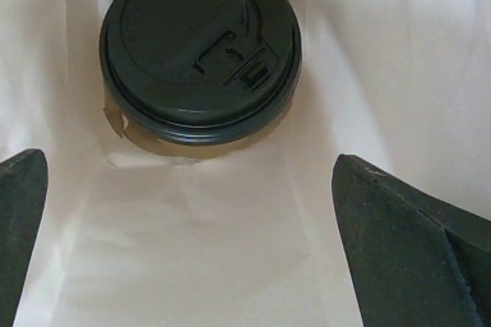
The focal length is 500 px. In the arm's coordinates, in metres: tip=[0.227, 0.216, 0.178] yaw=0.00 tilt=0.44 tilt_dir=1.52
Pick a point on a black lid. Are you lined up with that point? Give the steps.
Black lid: pixel (202, 46)
Going straight down, the gripper lands at: (186, 95)
Offset right in the image: about 0.007 m
Offset up in the image: about 0.014 m
Image right, in the arm's axes = (cos(yaw), sin(yaw)) = (cos(0.00), sin(0.00)) = (1.000, 0.000)
Image up, in the arm's axes = (-sin(yaw), cos(yaw)) = (0.000, 1.000)
Move = offset right * image right + offset up * image up = 0.007 * (1.000, 0.000) + 0.014 * (0.000, 1.000) = (0.007, 0.014) m
Goal = tip + move = (0.227, 0.216) + (0.007, 0.014) = (0.234, 0.230) m
Distance to move = sqrt(0.007^2 + 0.014^2) = 0.016 m
Lined up (within 0.02 m)? 0.016 < 0.02, so yes
